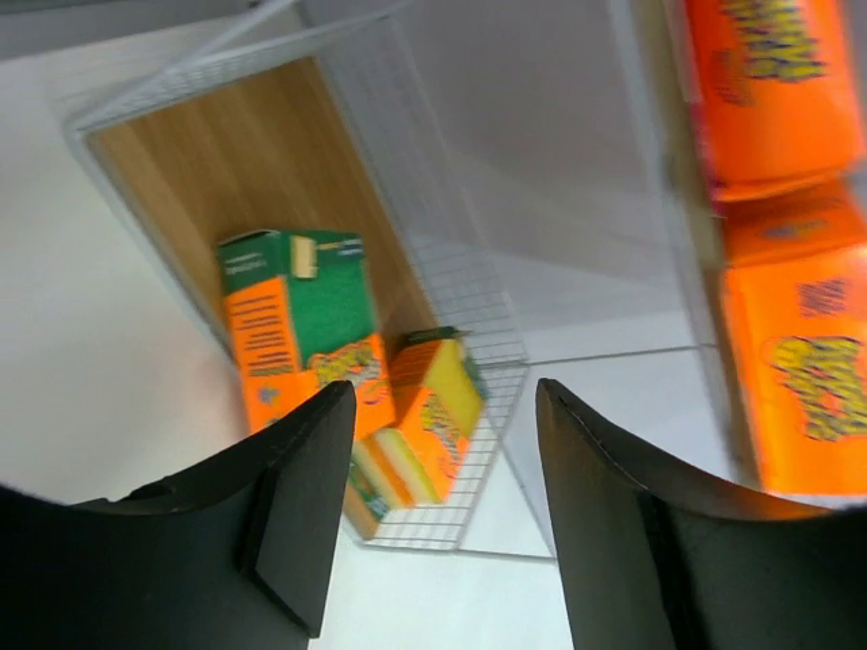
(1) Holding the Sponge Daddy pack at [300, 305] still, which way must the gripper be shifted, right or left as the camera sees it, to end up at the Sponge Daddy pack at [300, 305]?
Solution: Left
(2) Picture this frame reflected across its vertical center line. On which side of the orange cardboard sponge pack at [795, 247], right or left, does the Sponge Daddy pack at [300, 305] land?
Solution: Right
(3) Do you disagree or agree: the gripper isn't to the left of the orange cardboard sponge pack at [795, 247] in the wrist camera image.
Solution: Disagree
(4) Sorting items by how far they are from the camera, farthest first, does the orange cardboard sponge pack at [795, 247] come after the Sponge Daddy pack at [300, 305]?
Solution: Yes
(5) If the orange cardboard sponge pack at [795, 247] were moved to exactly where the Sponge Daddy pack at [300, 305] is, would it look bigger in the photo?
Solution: No
